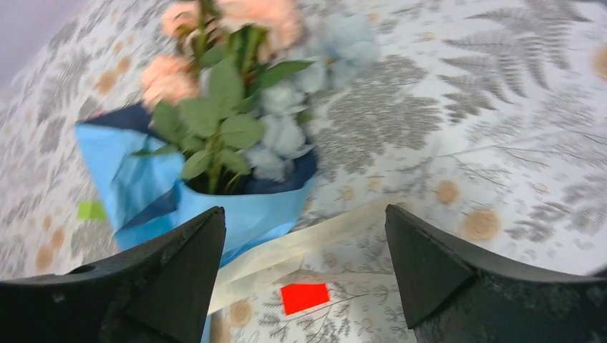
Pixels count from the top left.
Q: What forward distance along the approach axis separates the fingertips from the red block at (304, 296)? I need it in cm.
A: 1.9 centimeters
